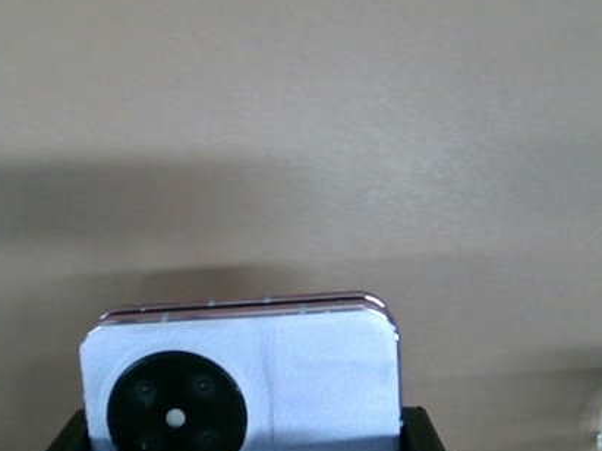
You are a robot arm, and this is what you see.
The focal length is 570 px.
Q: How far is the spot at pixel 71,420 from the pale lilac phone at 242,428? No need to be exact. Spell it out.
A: Forty-seven millimetres.
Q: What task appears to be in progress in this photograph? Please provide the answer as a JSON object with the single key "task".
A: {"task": "holding a mobile phone in a gripper"}
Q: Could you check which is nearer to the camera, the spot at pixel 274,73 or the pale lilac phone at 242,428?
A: The pale lilac phone at 242,428.
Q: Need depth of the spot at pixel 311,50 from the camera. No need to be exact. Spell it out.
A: Two hundred thirteen millimetres.
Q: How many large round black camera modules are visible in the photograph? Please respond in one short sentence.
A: There is one large round black camera module visible.
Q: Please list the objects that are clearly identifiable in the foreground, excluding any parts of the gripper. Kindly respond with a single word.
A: Phone
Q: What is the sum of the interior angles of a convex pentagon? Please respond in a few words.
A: 540 degrees
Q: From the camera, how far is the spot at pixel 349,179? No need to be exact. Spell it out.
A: Two hundred seventeen millimetres.
